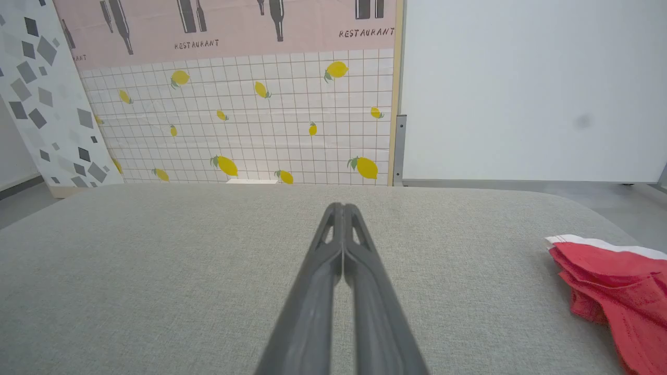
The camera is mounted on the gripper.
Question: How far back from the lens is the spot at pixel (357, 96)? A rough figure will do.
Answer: Approx. 0.89 m.

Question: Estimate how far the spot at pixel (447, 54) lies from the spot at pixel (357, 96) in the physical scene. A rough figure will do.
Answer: Approx. 0.37 m.

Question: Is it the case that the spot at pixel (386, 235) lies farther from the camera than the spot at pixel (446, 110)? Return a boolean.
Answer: False

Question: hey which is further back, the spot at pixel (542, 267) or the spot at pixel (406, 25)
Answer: The spot at pixel (406, 25).

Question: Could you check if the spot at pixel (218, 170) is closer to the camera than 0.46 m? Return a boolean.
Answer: False

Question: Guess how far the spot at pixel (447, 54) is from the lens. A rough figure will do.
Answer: Approx. 0.92 m.

